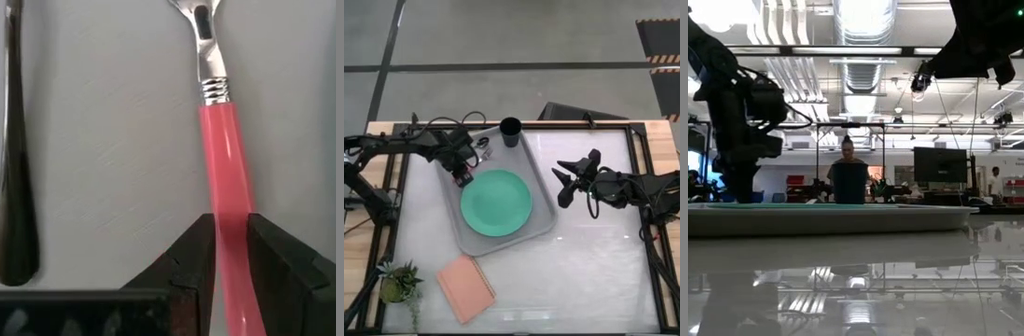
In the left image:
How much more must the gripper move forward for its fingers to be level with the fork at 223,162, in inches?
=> 0.5 inches
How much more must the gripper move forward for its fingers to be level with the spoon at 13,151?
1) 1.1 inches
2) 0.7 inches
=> 2)
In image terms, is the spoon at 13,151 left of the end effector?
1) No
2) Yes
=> 2)
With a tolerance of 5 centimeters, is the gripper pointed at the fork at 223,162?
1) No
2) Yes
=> 2)
